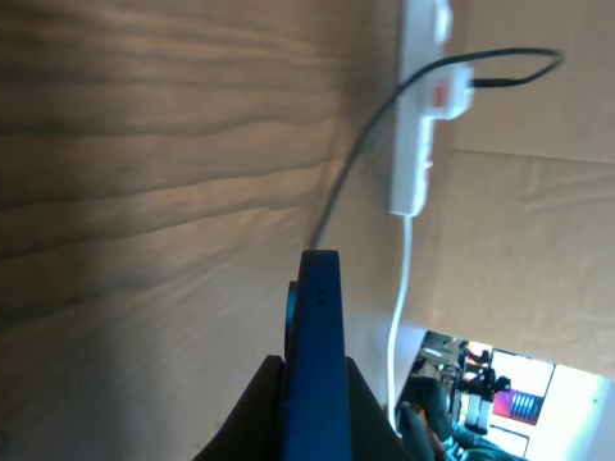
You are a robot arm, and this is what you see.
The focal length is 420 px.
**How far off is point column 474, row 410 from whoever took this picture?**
2.383 metres

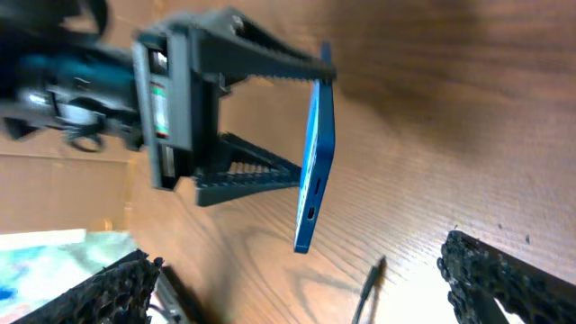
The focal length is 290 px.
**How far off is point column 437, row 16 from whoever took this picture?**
0.238 metres

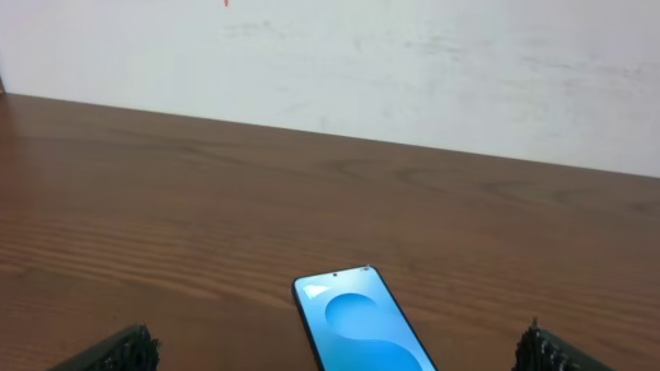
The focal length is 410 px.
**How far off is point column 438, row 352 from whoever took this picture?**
0.293 metres

